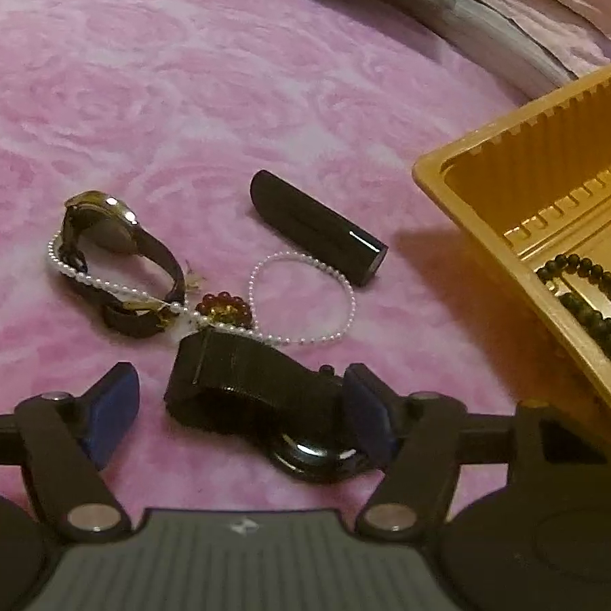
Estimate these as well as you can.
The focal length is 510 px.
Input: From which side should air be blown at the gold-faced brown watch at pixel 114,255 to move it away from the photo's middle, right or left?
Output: right
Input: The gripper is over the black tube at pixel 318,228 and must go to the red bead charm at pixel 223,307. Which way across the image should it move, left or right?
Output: left
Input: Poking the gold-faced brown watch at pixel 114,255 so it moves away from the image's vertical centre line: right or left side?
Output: right
